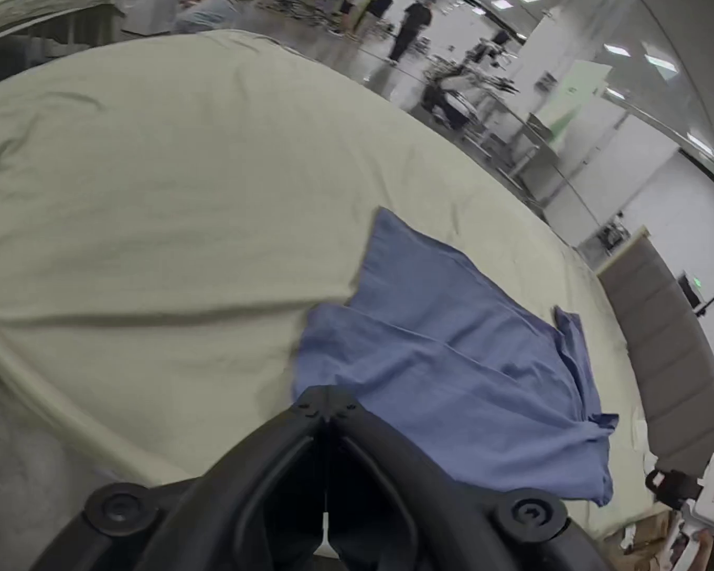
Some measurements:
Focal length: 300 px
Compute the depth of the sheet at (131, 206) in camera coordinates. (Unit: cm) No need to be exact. 23 cm
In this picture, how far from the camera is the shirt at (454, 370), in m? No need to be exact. 0.32 m
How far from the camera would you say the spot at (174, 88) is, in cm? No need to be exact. 37 cm
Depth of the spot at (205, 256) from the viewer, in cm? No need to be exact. 25 cm
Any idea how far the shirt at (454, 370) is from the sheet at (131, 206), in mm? 380 mm
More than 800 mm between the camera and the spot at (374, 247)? No
